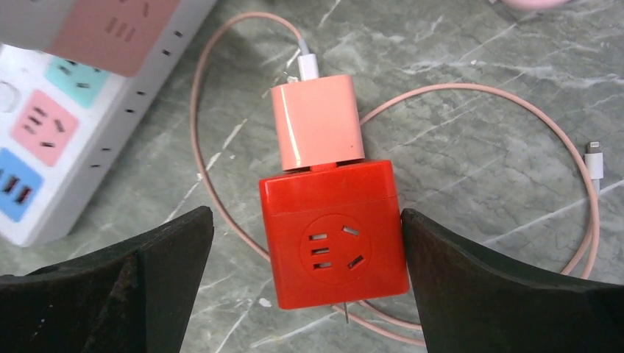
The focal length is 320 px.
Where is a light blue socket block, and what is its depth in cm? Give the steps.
Pixel: (79, 80)
Edges: (48, 66), (100, 91)
Size in the image = √((100 − 48)² + (91 − 66)²) = 58 px
Actual size ≈ 3.4 cm
Distance from the camera = focal length × actual size ÷ size in the image = 320 × 3.4 ÷ 58 = 18.8 cm
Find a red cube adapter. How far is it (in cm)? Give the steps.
Pixel: (330, 202)
Edges: (311, 80), (344, 302)
Size in the image = √((344 − 311)² + (302 − 80)²) = 224 px
Actual size ≈ 10.3 cm
Distance from the camera = focal length × actual size ÷ size in the image = 320 × 10.3 ÷ 224 = 14.7 cm
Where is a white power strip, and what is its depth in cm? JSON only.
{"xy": [72, 106], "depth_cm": 18.2}
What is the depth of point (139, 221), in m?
0.215
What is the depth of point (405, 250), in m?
0.139
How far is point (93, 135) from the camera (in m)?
0.184
